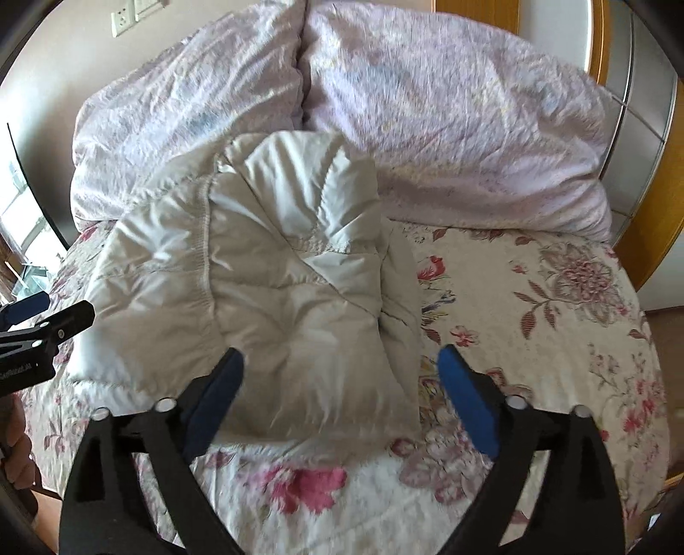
> Need the camera-distance difference: the spot at (506, 302) minus the spot at (276, 459).
Roughly 99 mm.
> Could you estimate how far the spot at (308, 474) is from the camera?
Roughly 156 mm.
> Could you work out the distance between the spot at (506, 302) and the spot at (276, 459)?
Roughly 265 mm.
> Which is farther from the spot the photo was taken from, the spot at (515, 150) or the spot at (498, 412)?
The spot at (515, 150).
